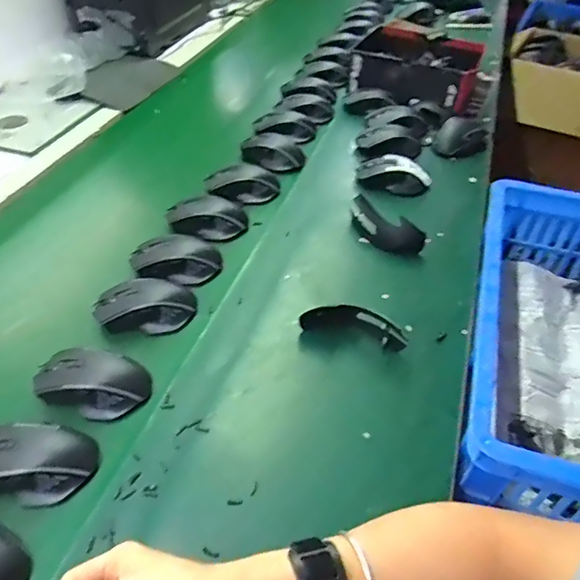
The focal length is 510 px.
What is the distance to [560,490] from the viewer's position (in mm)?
447

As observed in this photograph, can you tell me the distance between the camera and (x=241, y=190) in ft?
2.600

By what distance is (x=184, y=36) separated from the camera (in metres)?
1.352

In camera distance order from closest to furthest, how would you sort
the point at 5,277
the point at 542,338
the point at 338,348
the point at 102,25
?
1. the point at 338,348
2. the point at 542,338
3. the point at 5,277
4. the point at 102,25

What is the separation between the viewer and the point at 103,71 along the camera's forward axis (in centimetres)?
107.8

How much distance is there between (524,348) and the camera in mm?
693

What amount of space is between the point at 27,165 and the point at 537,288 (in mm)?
832

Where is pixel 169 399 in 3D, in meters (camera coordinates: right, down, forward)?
(-0.127, 0.116, 0.540)

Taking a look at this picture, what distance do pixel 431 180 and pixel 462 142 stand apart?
12.4cm

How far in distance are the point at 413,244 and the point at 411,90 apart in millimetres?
495

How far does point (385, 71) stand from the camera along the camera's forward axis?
106.2 centimetres

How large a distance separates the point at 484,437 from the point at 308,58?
989mm

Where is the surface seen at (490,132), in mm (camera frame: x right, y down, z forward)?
(366, -288, 940)

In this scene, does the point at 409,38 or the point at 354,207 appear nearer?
the point at 354,207

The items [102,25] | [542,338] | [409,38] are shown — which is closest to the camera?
[542,338]

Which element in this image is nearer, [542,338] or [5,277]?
[542,338]

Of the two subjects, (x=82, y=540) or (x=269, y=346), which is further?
(x=269, y=346)

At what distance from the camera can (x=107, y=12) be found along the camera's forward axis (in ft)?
3.643

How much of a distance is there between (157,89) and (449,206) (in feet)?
2.222

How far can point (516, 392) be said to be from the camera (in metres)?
0.641

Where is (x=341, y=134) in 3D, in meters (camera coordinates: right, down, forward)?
(0.097, -0.292, 0.968)

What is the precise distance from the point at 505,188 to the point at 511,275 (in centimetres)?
12.7

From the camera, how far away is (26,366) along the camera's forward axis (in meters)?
0.822
